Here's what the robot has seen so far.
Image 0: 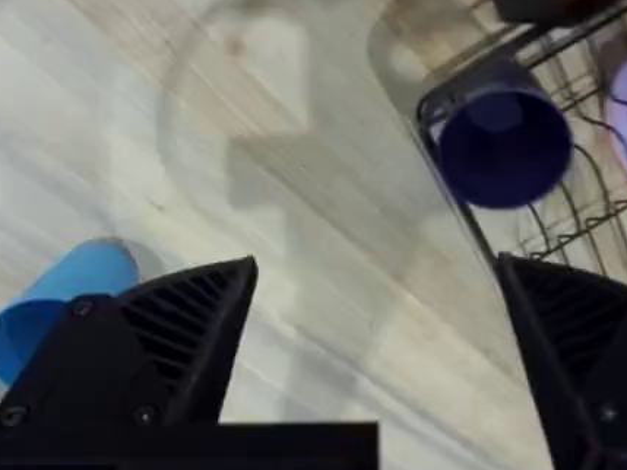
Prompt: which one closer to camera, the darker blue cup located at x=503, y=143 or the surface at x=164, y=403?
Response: surface at x=164, y=403

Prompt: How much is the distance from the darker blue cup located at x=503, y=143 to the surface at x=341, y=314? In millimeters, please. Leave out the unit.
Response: 203

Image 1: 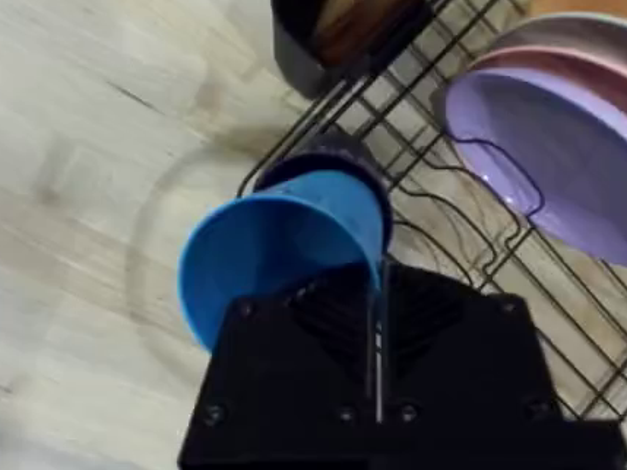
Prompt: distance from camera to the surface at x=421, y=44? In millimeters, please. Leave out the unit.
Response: 421

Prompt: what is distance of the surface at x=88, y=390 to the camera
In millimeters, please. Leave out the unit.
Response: 396

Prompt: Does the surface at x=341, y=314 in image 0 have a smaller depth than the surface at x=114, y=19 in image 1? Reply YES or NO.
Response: NO.

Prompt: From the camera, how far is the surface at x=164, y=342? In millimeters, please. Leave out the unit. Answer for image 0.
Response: 158

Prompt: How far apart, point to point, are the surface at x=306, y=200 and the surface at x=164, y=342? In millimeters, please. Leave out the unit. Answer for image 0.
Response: 278

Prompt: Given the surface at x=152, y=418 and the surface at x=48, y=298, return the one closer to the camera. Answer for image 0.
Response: surface at x=152, y=418

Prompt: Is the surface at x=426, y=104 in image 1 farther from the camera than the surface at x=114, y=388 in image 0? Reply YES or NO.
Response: YES.

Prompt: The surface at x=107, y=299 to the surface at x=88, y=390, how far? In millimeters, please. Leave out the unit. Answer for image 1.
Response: 66

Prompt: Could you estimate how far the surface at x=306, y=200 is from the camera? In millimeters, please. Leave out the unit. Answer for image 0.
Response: 428

